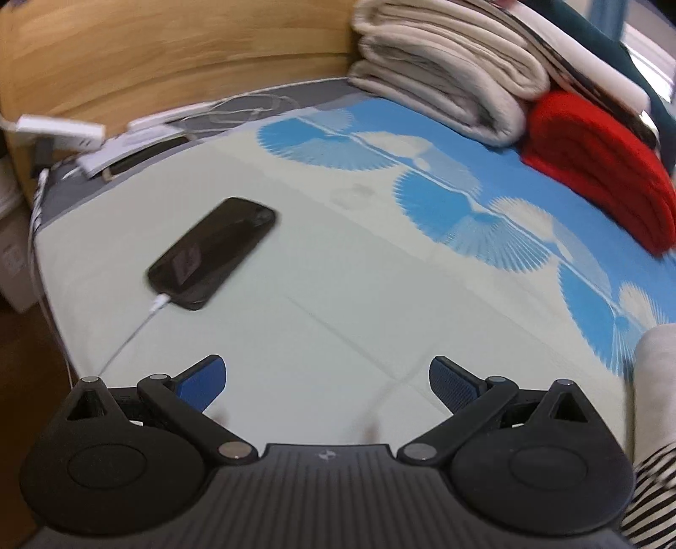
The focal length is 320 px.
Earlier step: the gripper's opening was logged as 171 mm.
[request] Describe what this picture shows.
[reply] A two-fingered gripper is held over a bed with a blue and white patterned sheet, with a charging phone on the left and folded bedding piled at the far side.
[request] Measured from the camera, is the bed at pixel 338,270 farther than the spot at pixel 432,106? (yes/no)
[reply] No
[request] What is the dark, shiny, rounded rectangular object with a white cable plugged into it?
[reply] a smartphone
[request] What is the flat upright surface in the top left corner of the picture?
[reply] a wooden headboard
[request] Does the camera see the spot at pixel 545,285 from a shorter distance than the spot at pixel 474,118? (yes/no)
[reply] Yes
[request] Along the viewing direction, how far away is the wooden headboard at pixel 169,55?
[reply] Approximately 45.9 cm.
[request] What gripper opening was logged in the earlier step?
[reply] 171 mm
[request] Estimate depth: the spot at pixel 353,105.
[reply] Around 70.7 cm.
